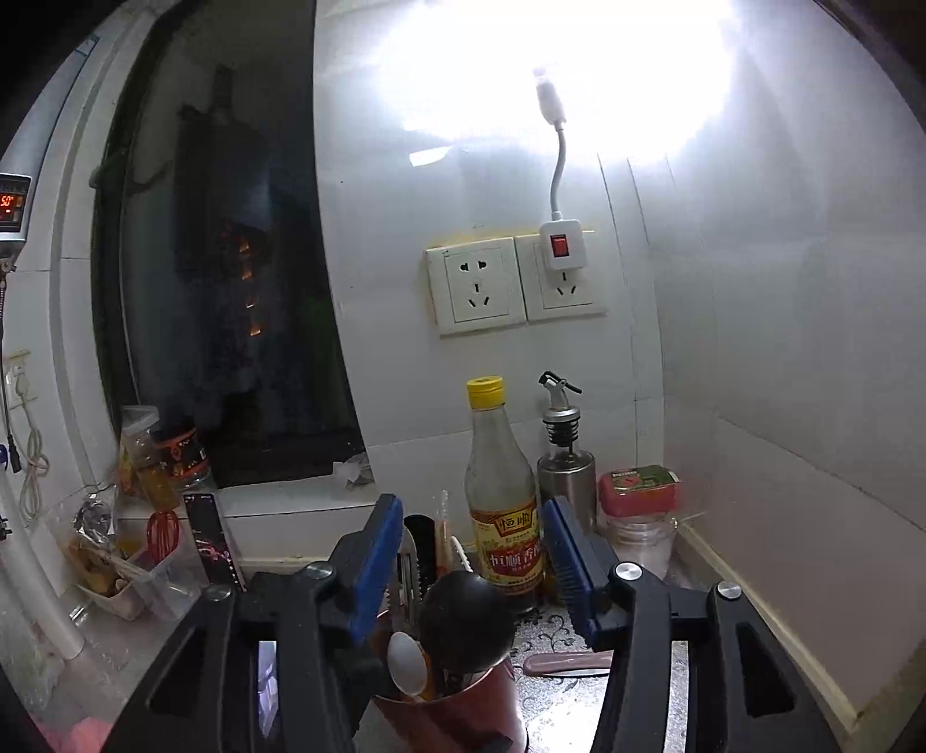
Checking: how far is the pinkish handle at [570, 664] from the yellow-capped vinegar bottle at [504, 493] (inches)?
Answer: 7.0 inches.
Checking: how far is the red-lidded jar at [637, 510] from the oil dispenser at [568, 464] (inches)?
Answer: 3.6 inches.
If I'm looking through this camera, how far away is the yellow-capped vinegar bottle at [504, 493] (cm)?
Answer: 30.7 centimeters.
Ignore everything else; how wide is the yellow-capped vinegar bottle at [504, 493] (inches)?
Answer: 2.5 inches.
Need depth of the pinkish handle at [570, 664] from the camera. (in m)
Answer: 0.253 meters.
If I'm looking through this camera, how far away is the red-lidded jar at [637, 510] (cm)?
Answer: 31.8 centimeters.
